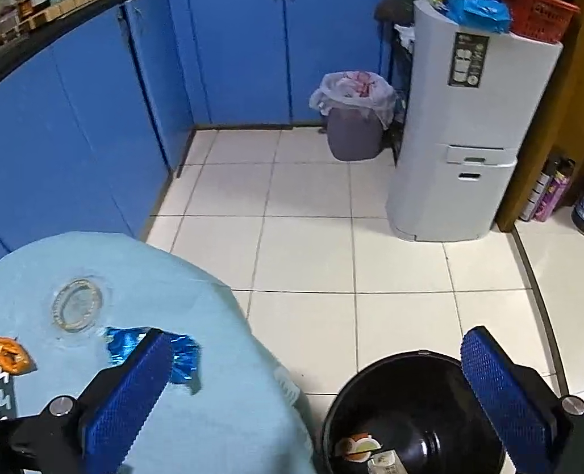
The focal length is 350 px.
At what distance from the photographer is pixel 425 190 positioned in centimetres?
94.1

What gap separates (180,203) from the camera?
1.27 meters

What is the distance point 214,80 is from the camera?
1372 mm

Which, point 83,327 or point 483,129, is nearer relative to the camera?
point 83,327

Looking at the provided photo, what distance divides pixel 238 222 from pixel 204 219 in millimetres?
129

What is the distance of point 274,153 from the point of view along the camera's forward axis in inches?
56.45

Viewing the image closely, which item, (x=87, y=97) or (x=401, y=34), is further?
(x=401, y=34)

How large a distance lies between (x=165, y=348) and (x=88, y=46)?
95.1 cm

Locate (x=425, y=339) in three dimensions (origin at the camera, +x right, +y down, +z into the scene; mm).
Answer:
(357, 276, 866)

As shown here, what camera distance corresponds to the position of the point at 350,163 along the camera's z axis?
1.36m

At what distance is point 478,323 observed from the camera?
873 mm

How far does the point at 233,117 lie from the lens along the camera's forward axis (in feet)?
4.98

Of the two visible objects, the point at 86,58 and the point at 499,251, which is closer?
the point at 86,58

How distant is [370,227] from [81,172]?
89.0 centimetres

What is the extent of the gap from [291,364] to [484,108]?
79.7 centimetres

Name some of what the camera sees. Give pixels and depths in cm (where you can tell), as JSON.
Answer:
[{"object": "lined waste bin", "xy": [355, 123], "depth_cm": 123.1}, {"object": "glass dish", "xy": [76, 305]}, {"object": "crumpled blue foil wrapper", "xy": [188, 363], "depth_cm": 24.6}, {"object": "orange wrapper", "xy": [11, 356]}, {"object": "round orange-and-white wrapper", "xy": [359, 447], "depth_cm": 50.0}, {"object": "teal-clothed table", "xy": [233, 441], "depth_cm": 21.6}]

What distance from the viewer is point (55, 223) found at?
682mm

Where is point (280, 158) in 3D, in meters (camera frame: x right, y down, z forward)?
(-0.049, -0.319, 1.407)
